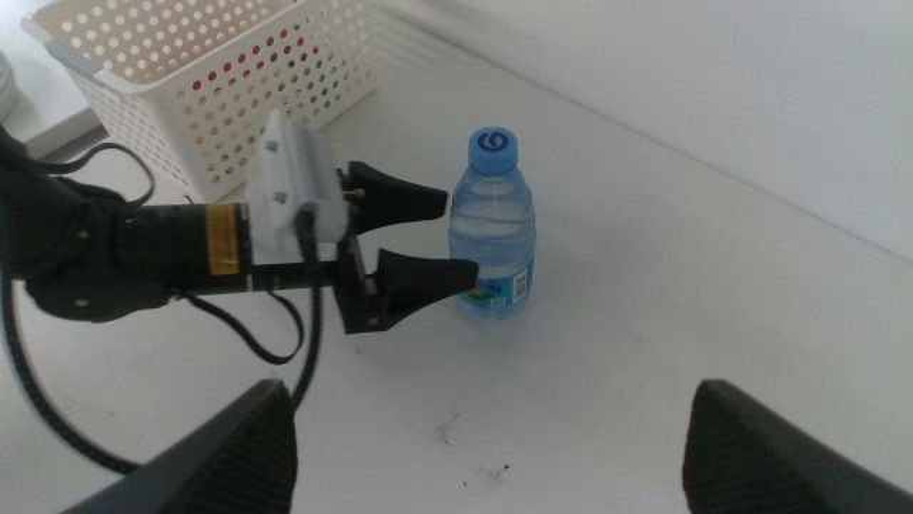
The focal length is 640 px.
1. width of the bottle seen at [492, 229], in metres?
0.060 metres or so.
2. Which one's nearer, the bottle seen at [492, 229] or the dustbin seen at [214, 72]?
The bottle, by the look of it.
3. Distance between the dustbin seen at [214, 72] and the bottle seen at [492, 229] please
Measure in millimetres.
That's roughly 271 millimetres.
